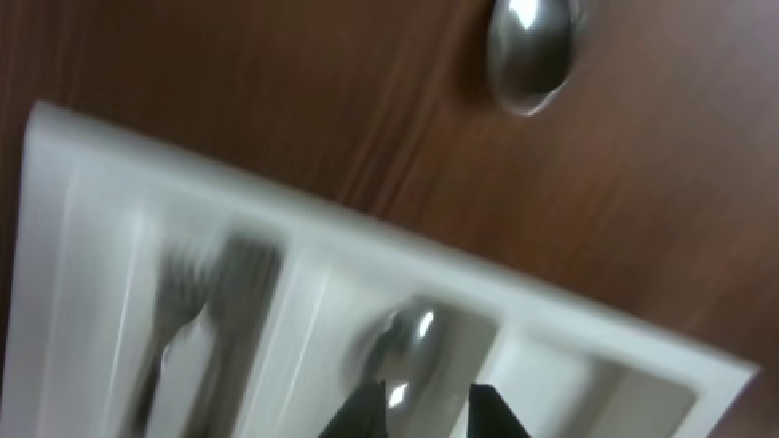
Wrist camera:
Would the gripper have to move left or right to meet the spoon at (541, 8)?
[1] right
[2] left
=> [1] right
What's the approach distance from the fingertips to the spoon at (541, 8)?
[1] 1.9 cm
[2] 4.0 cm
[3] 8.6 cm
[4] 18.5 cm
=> [4] 18.5 cm
